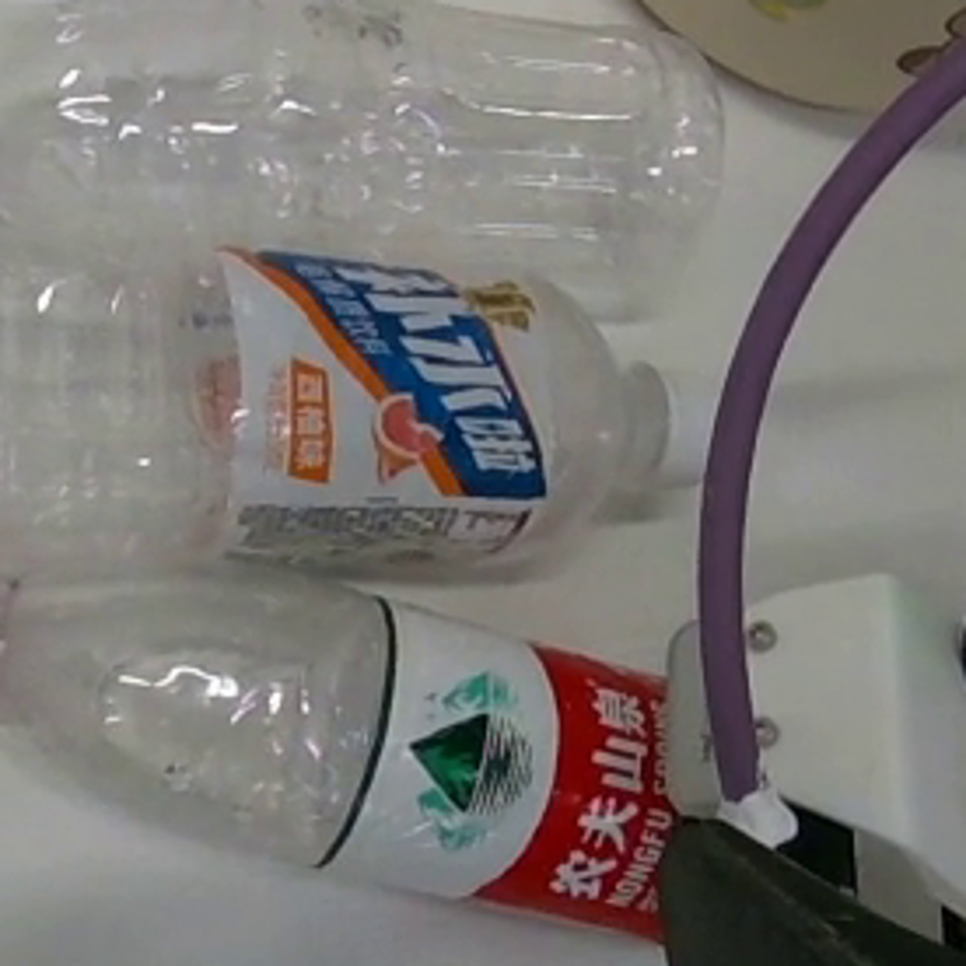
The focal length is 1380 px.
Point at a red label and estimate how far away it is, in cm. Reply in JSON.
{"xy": [589, 866], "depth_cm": 29.7}
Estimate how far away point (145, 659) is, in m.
0.282
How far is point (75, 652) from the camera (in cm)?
28.1
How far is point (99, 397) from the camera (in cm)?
27.8
